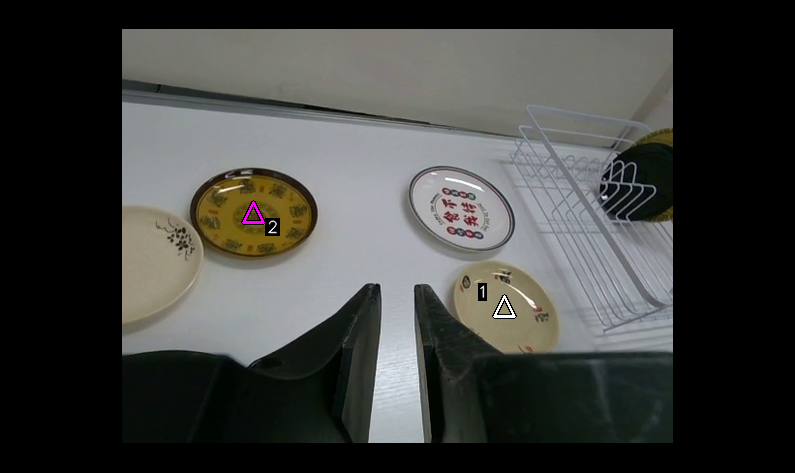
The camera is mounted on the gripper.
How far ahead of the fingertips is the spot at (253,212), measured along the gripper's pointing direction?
25.4 cm.

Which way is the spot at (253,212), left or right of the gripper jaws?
Left.

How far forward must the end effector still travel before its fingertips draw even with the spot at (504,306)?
17.7 cm.

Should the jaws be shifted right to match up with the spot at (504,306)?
Yes.

